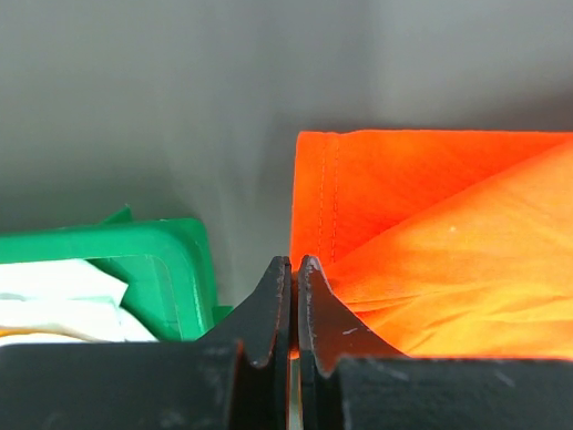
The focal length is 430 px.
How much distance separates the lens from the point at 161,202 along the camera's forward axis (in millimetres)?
232

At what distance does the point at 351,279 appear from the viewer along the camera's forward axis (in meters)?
0.195

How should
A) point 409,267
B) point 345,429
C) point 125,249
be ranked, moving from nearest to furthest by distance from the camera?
point 345,429 < point 125,249 < point 409,267

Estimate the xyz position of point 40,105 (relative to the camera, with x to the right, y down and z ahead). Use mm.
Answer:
(-127, -56, 223)

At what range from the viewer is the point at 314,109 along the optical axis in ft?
0.682

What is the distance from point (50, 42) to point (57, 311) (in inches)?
5.53

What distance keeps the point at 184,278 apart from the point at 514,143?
159 mm

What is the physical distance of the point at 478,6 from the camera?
18.6cm

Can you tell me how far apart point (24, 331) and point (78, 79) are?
0.137 meters

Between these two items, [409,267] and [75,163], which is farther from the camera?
[75,163]

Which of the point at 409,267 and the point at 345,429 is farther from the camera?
the point at 409,267

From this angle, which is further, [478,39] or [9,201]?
[9,201]

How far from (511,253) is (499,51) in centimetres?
9.1

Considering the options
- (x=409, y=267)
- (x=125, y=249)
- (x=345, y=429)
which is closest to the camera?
(x=345, y=429)

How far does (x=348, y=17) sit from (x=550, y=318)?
17.3 cm

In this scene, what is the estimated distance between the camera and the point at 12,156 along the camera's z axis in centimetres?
23.3

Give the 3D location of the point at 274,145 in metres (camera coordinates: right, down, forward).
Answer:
(-0.006, -0.034, 0.216)

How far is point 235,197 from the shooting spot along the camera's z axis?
0.742 feet

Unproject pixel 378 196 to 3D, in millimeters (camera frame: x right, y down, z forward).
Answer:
(44, -9, 208)

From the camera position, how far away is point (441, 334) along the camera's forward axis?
0.687 feet

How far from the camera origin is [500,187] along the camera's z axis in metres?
0.182

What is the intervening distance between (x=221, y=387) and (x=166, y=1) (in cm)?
20.7

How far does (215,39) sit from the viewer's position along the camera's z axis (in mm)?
203
